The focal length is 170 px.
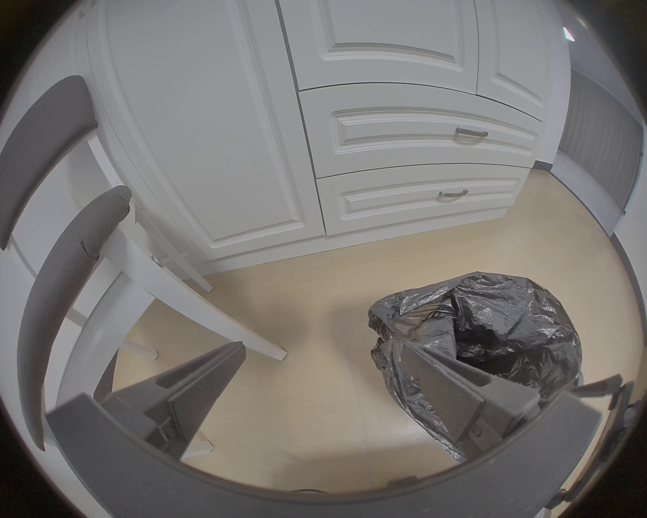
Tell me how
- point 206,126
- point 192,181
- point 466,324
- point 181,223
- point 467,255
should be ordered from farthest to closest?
point 467,255 → point 181,223 → point 192,181 → point 206,126 → point 466,324

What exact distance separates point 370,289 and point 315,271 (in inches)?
6.88

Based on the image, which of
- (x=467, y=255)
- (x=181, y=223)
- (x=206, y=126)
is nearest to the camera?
(x=206, y=126)

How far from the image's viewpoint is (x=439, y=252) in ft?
1.66

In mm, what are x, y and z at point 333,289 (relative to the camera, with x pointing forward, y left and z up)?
(495, -29, -86)

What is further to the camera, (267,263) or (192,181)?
(267,263)

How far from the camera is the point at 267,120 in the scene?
0.26m

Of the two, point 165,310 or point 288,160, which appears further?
point 165,310

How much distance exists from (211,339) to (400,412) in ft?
1.76

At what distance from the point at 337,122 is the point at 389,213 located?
0.935 ft

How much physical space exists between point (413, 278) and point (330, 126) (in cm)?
44.0

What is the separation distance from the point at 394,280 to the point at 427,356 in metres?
0.44

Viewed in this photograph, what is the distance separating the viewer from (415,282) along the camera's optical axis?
462 mm

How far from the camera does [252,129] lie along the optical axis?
26.8 centimetres

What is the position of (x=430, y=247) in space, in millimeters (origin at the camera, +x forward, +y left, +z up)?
(525, -357, 39)

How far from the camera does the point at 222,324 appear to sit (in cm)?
20.4

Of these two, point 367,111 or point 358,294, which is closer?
point 367,111

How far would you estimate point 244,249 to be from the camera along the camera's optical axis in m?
0.51

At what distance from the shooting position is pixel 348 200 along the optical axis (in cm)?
42.7

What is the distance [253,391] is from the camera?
0.34 m

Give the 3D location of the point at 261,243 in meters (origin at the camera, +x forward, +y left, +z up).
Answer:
(0.500, 0.183, 0.048)

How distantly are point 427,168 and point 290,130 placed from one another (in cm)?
33.3

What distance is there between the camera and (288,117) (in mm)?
262
